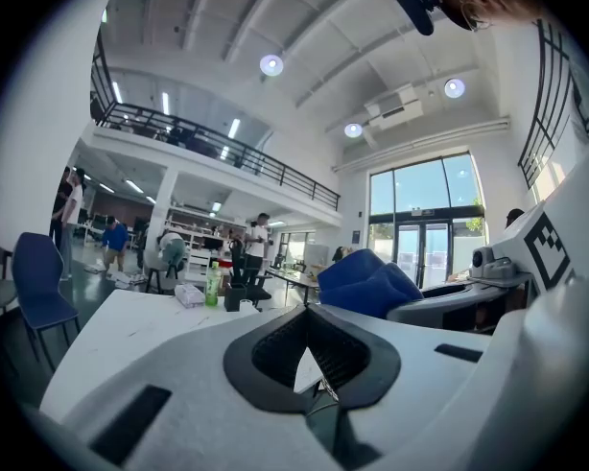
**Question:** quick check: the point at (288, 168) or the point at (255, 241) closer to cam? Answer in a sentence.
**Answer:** The point at (255, 241) is in front.

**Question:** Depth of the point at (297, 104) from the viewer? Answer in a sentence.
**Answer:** It's about 13.3 feet away.

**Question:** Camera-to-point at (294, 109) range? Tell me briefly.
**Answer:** About 13.6 feet from the camera.

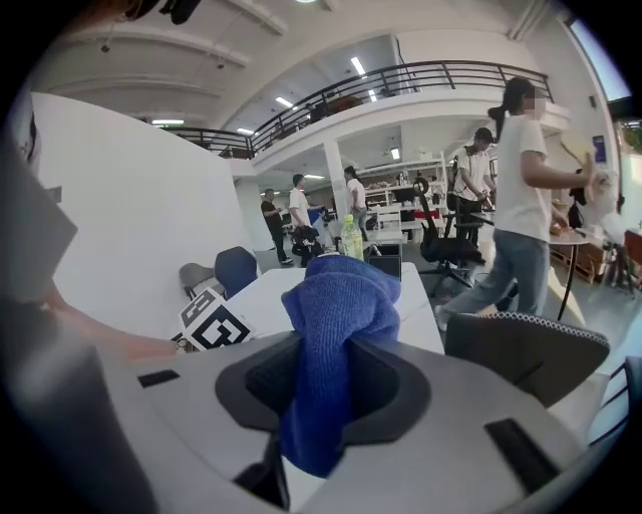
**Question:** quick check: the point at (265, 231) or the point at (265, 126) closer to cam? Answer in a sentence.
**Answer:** The point at (265, 126) is in front.

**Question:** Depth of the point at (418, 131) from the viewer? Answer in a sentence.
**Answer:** It's about 7.6 feet away.

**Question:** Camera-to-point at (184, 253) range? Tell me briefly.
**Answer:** About 4.5 feet from the camera.

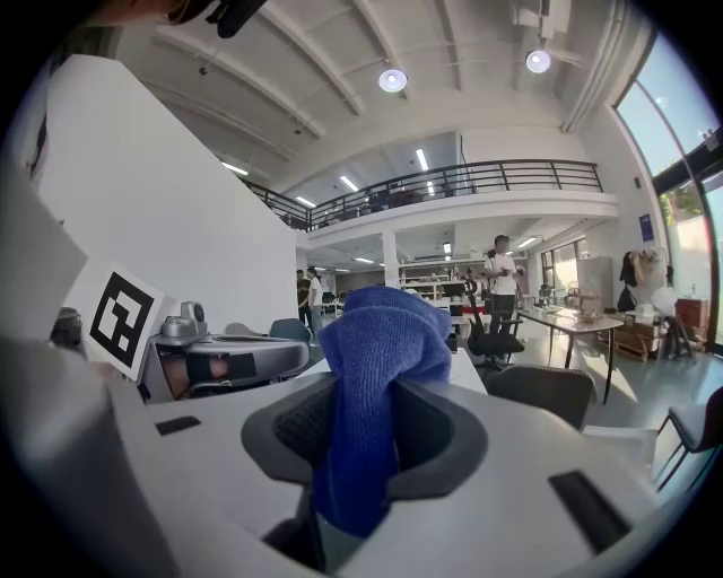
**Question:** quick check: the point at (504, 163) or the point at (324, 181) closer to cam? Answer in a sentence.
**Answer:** The point at (504, 163) is in front.

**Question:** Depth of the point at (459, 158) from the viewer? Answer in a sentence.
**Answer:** It's about 13.3 feet away.

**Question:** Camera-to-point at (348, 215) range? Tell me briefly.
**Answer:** About 14.6 feet from the camera.

